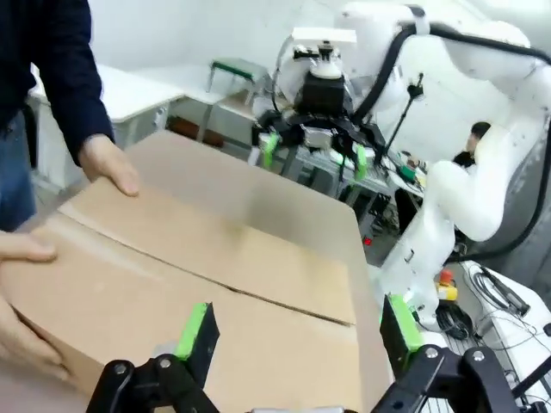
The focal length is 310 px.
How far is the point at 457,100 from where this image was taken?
2.797m

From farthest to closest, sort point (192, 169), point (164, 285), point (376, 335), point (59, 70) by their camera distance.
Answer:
point (192, 169), point (376, 335), point (59, 70), point (164, 285)

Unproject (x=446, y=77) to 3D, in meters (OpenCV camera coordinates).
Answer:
(1.773, -1.384, 2.698)

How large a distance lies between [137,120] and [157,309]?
1.005m

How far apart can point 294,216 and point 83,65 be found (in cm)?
51.7

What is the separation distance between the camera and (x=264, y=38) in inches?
107.52

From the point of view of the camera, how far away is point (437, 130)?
2973mm

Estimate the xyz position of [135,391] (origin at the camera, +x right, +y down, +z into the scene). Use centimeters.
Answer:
(-4.8, 6.3, 8.8)

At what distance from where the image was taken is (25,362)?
21.7cm

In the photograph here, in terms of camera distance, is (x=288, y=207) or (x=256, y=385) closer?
(x=256, y=385)

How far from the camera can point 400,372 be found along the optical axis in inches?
4.04

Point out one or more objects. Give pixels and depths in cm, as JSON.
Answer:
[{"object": "box", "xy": [198, 274], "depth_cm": 29.9}]

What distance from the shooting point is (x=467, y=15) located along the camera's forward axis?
229.1cm

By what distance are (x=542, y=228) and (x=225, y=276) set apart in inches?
122.96

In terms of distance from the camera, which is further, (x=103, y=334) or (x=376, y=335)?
(x=376, y=335)

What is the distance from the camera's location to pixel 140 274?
0.269 m

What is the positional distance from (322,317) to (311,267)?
80mm

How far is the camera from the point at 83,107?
1.188 ft
